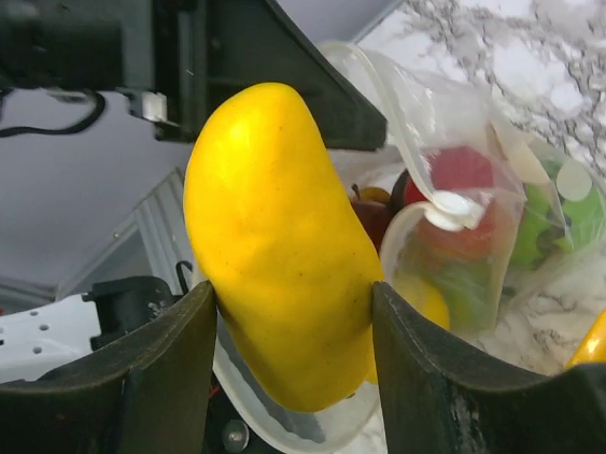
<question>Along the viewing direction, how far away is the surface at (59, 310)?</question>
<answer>0.330 m.</answer>
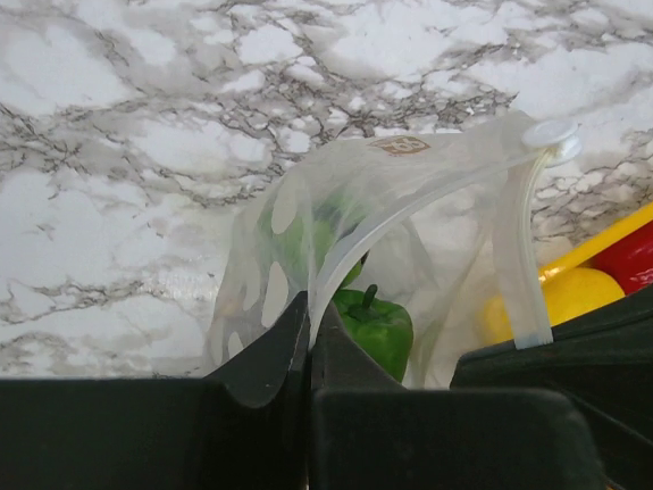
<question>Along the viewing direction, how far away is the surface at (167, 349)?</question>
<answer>0.356 m.</answer>
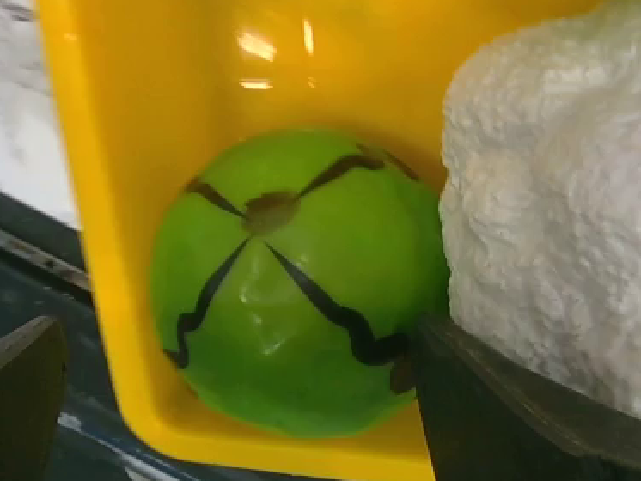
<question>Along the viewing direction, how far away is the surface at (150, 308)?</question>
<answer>0.170 m.</answer>
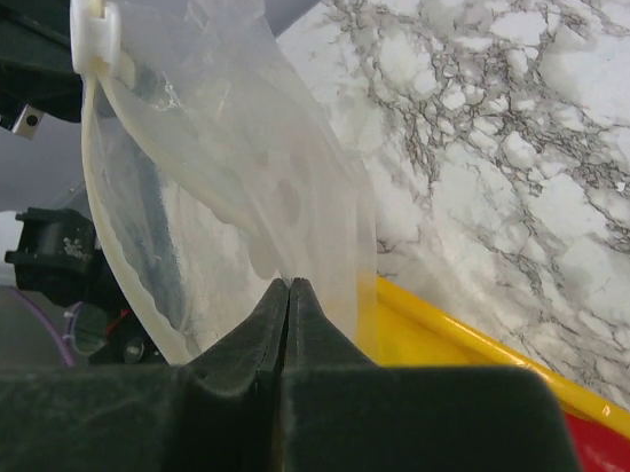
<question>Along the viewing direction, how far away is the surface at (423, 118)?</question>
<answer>0.455 m.</answer>
